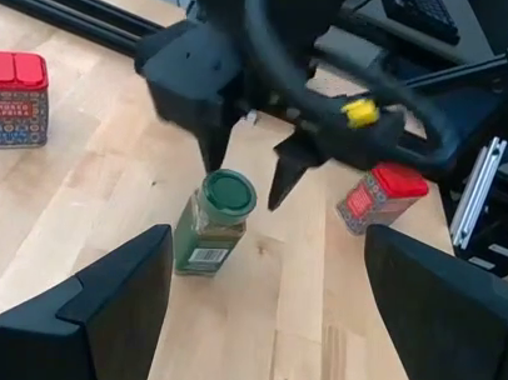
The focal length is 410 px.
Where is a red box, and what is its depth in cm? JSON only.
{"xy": [5, 75], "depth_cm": 34.2}
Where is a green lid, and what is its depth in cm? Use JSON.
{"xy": [228, 200], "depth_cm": 30.7}
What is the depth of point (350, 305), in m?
0.413
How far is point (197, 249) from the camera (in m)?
0.336
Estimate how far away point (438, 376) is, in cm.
7.7
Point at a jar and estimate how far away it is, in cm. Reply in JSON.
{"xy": [210, 225], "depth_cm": 31.1}
